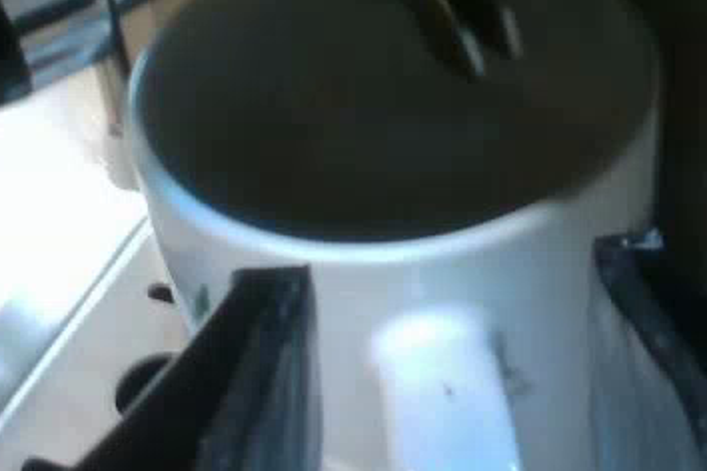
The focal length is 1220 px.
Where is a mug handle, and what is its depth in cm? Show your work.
Position in the image: (452, 442)
Endpoints: (389, 430), (507, 410)
Apparent span = sqrt((507 - 389)^2 + (430 - 410)^2) = 120 px
True span: about 1.5 cm
Depth = focal length * true span / apparent span = 1220 * 1.5 / 120 = 15.2 cm
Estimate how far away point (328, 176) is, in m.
0.171
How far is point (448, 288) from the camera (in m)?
0.164
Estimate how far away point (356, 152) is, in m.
0.174
